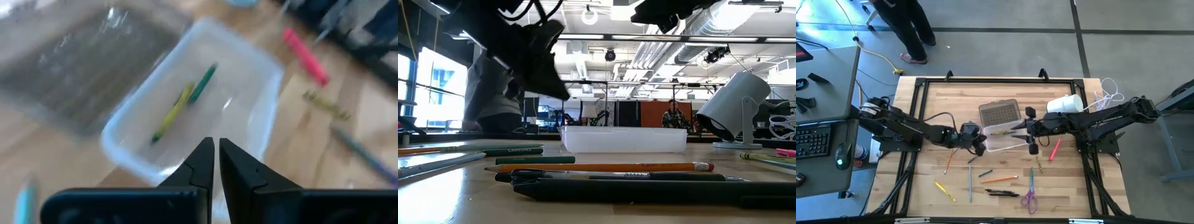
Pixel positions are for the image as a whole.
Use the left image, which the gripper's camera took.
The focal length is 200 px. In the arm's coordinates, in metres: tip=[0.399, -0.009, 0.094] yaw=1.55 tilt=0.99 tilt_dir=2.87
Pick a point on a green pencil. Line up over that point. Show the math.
Green pencil: pixel (203, 83)
Spot straight below the gripper: (175, 189)
Error right in the picture: about 0.024 m
Error up in the picture: about 0.129 m
Picture right, in the arm's axes = (cos(yaw), sin(yaw)) = (cos(1.55), sin(1.55)) = (0.021, 1.000)
Picture up, in the arm's axes = (-sin(yaw), cos(yaw)) = (-1.000, 0.021)
Move = error right * picture right + error up * picture up = 0.024 * (0.021, 1.000) + 0.129 * (-1.000, 0.021) = (-0.128, 0.027) m
Target = tip + move = (0.399, -0.009) + (-0.128, 0.027) = (0.271, 0.018) m
Length of the move = sqrt((-0.128)^2 + 0.027^2) = 0.131 m
Already lined up (within 0.02 m)? 0.131 >= 0.02, so no
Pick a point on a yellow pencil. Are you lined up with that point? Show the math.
Yellow pencil: pixel (173, 112)
Spot straight below the gripper: (175, 189)
Error right in the picture: about -0.010 m
Error up in the picture: about 0.079 m
Picture right, in the arm's axes = (cos(yaw), sin(yaw)) = (cos(1.55), sin(1.55)) = (0.021, 1.000)
Picture up, in the arm's axes = (-sin(yaw), cos(yaw)) = (-1.000, 0.021)
Move = error right * picture right + error up * picture up = -0.010 * (0.021, 1.000) + 0.079 * (-1.000, 0.021) = (-0.079, -0.008) m
Target = tip + move = (0.399, -0.009) + (-0.079, -0.008) = (0.320, -0.017) m
Length of the move = sqrt((-0.079)^2 + (-0.008)^2) = 0.079 m
Lined up (within 0.02 m)? 0.079 >= 0.02, so no
